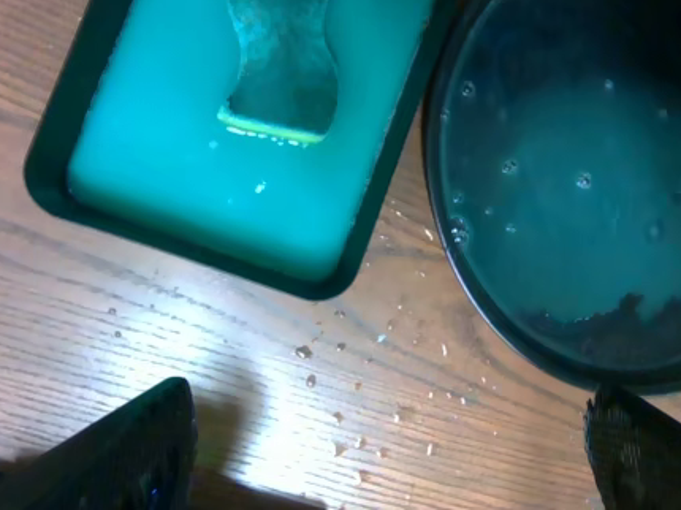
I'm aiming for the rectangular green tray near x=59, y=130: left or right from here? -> left
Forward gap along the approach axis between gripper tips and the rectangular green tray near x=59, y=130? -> around 20.6cm
